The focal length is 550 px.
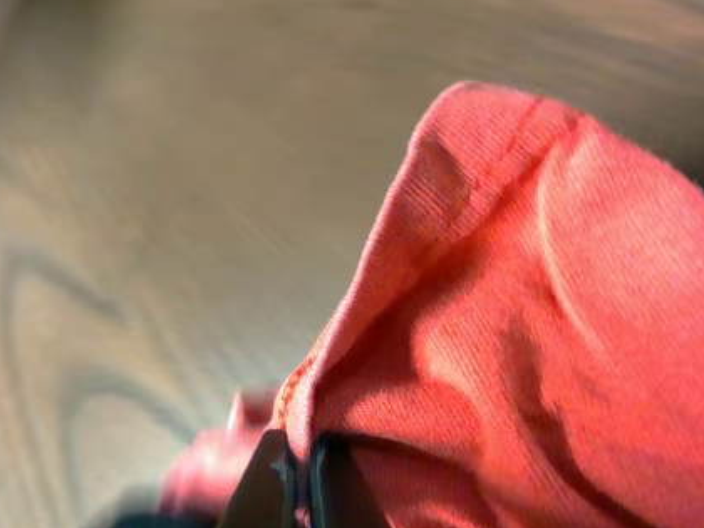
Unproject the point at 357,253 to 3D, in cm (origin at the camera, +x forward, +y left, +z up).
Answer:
(18.2, -0.1, 0.3)

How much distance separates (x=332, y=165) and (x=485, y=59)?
6.1cm

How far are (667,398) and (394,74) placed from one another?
0.132 metres

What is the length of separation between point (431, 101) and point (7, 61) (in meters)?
0.317

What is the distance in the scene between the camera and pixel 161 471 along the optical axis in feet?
0.638

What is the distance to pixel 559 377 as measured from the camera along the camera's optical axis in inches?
4.96

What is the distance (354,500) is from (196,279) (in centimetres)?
15.9

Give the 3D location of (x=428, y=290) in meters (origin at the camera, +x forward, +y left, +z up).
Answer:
(0.130, -0.018, -0.006)

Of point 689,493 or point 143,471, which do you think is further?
point 143,471

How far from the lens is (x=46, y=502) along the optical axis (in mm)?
218

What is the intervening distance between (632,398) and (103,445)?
0.625ft

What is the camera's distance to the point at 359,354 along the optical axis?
0.418 feet

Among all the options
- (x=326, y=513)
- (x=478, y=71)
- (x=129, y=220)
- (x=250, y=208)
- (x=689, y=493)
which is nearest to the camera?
(x=326, y=513)

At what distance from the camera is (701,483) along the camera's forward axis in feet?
0.384

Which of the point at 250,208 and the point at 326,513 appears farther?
the point at 250,208

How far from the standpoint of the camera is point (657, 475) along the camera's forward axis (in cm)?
11.9

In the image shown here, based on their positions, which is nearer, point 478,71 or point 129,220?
point 478,71

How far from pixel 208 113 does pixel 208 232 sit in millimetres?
57

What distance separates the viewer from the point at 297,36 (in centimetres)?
22.3

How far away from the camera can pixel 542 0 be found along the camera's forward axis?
0.177 meters

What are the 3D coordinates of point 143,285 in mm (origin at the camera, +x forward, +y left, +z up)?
(226, 90, -9)

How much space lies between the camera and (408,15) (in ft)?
0.656

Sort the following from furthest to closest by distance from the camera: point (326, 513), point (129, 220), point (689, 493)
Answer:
point (129, 220) → point (689, 493) → point (326, 513)
